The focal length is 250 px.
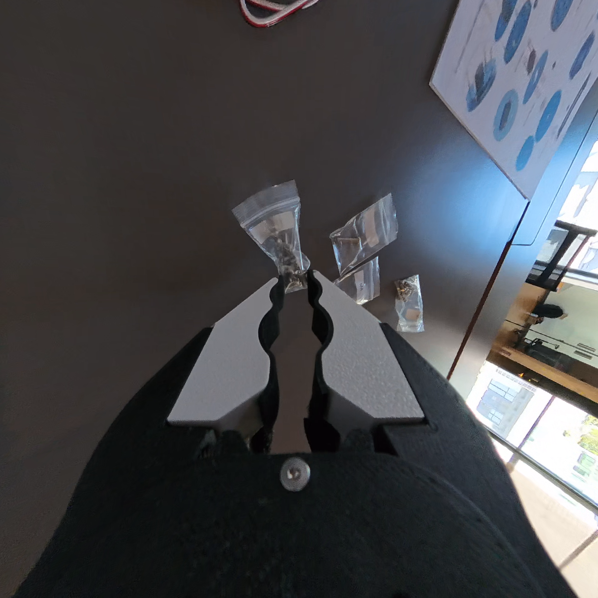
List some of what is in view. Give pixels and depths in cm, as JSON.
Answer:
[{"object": "dark table", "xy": [129, 162], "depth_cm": 10.8}]

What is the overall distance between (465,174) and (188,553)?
31.5 centimetres

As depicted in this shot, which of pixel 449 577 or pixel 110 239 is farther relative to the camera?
pixel 110 239

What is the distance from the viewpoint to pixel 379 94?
159mm

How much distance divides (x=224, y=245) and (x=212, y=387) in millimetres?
93

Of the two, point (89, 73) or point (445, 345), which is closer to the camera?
point (89, 73)

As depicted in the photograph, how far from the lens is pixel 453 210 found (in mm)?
256

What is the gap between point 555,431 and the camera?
2.76m

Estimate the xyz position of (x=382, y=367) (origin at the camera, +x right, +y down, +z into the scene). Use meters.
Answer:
(0.026, 0.021, 0.078)

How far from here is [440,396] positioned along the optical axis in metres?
0.07

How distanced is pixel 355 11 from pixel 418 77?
0.06m

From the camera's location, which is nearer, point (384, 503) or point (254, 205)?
point (384, 503)

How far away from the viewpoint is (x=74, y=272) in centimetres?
11.2

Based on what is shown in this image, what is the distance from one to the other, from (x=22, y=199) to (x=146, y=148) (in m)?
0.05

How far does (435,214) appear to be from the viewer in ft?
0.79

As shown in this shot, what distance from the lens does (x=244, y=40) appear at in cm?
11.2

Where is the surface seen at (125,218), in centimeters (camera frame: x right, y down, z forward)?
(-7.9, -3.7, 11.4)

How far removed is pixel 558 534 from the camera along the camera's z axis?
8.772ft
